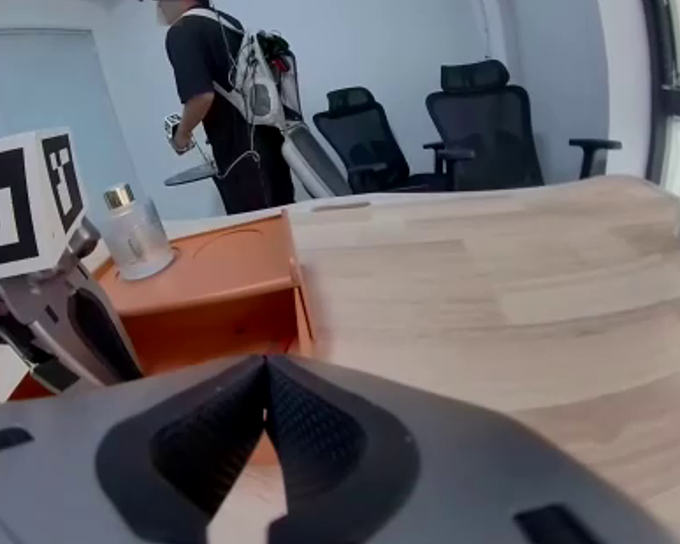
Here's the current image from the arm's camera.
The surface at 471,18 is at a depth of 1.268m.
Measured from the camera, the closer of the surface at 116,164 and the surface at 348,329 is the surface at 348,329.
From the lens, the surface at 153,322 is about 0.210m away.
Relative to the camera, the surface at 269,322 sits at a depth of 0.251m.
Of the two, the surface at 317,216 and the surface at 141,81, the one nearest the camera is the surface at 317,216.
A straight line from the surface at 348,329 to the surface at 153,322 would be 0.184m long.
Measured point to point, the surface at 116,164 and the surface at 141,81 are 0.815m apart.
